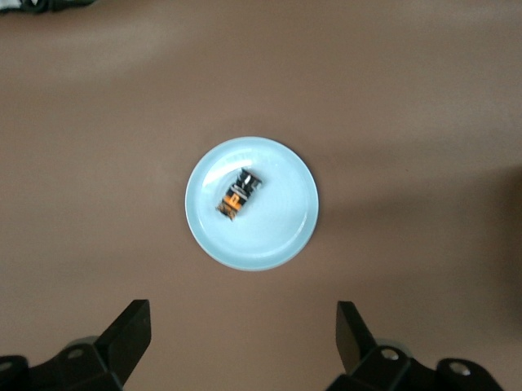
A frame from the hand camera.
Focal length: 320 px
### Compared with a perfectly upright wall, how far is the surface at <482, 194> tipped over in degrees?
90 degrees

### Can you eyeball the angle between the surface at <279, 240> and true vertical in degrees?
80 degrees

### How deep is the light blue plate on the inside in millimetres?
13 mm

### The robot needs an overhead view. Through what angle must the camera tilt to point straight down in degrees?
7 degrees

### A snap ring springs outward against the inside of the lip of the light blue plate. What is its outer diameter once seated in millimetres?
175 mm

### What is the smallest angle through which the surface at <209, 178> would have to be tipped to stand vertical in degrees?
76 degrees

